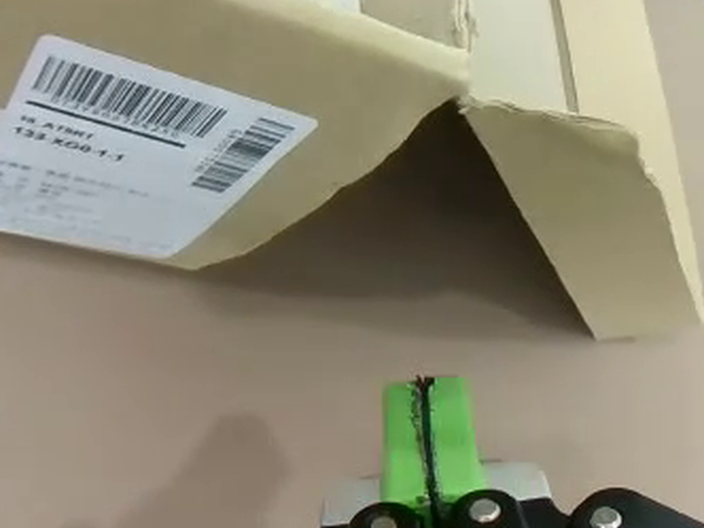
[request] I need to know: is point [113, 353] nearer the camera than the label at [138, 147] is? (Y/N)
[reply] N
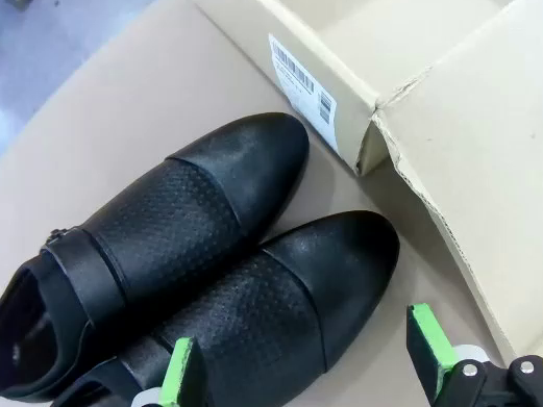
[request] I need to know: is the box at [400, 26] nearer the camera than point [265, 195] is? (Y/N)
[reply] N
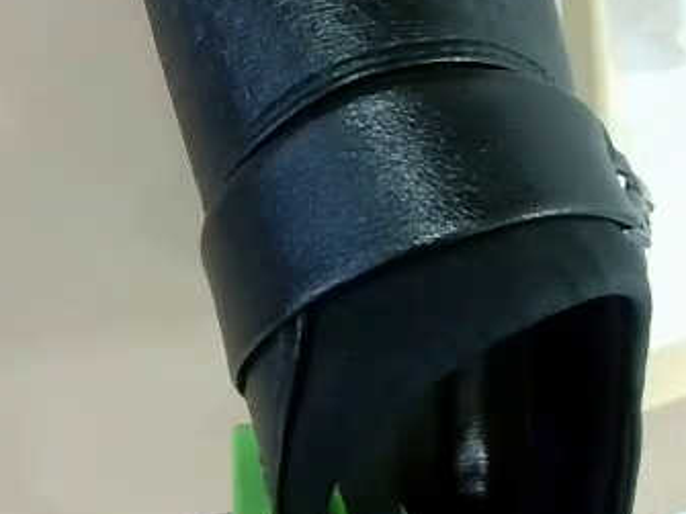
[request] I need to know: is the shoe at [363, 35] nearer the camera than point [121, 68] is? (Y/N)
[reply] Y
